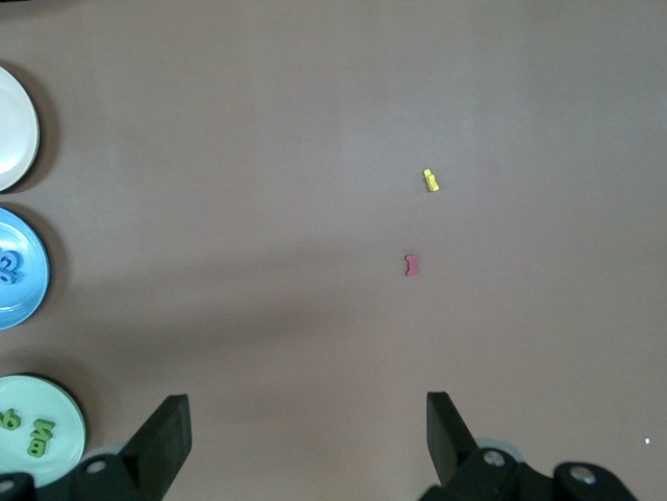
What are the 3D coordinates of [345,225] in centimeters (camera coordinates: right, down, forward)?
(1.5, -4.0, 61.5)

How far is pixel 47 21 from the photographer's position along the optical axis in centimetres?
58.1

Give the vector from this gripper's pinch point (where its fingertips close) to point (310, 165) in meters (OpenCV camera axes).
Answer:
(-0.028, -0.189, 0.440)

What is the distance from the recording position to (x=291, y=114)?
59.4 centimetres

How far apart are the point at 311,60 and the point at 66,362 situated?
24.25 inches

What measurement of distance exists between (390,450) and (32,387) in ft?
1.932

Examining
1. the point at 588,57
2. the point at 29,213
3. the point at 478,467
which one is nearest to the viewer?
the point at 478,467

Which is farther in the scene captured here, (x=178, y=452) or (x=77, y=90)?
(x=77, y=90)

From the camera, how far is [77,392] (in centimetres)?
65.9

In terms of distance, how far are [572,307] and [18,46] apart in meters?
0.921

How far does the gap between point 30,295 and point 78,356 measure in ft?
0.397

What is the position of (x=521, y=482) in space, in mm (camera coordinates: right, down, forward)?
(46, 56, 98)

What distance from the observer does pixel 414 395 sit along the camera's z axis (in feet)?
2.130

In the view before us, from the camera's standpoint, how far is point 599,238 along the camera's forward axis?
0.610 m

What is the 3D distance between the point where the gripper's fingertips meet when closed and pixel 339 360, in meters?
0.493

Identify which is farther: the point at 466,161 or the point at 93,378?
the point at 93,378

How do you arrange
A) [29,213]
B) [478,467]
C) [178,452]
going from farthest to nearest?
[29,213] → [178,452] → [478,467]

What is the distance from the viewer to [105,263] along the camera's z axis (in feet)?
2.064

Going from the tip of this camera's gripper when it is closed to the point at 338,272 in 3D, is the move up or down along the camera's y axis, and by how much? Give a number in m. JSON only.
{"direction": "up", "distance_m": 0.028}

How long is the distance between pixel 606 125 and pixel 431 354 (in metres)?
0.429

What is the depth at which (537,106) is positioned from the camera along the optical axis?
586mm

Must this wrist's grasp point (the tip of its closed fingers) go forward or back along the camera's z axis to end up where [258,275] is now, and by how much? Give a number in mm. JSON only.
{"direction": "forward", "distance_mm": 463}

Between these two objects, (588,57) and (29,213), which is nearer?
(588,57)

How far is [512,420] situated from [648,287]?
296mm

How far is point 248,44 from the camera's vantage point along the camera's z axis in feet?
1.906

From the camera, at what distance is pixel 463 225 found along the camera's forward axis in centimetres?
61.2

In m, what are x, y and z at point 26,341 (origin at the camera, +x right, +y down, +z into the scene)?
(-0.503, 0.146, 0.649)
